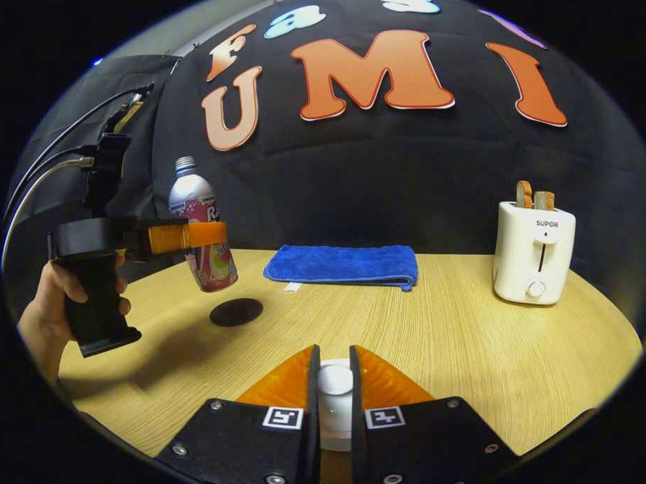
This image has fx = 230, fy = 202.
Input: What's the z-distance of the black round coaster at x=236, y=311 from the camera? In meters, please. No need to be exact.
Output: ~0.34 meters
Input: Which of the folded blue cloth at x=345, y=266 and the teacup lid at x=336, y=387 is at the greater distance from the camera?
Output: The folded blue cloth
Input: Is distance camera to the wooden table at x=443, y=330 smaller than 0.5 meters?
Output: Yes
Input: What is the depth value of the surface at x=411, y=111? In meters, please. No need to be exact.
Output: ~0.37 meters
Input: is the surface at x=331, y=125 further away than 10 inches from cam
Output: Yes
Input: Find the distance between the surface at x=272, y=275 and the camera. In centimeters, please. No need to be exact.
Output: ~48 centimeters
